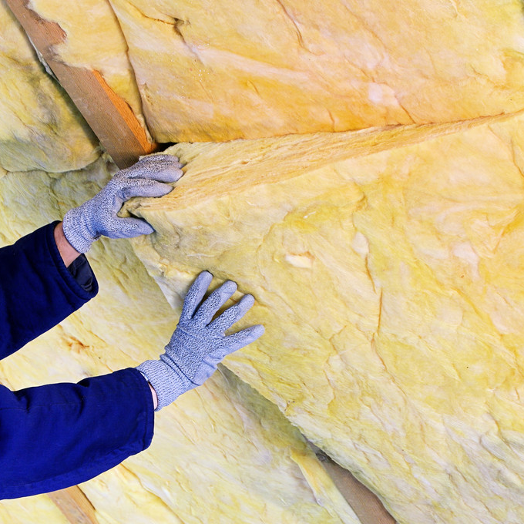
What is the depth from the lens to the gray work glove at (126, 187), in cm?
290.0
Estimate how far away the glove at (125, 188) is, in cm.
290.0
